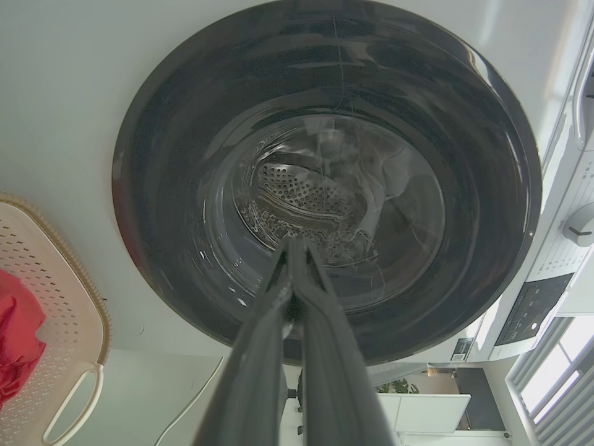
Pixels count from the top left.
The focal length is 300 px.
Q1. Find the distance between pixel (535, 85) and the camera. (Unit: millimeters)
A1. 282 mm

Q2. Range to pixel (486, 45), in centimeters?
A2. 27.1 cm

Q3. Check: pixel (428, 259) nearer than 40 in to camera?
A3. yes

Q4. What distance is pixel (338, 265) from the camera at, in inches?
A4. 17.7 in

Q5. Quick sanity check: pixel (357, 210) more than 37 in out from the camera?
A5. no

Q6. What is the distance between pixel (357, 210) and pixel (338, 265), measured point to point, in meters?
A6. 0.094 m

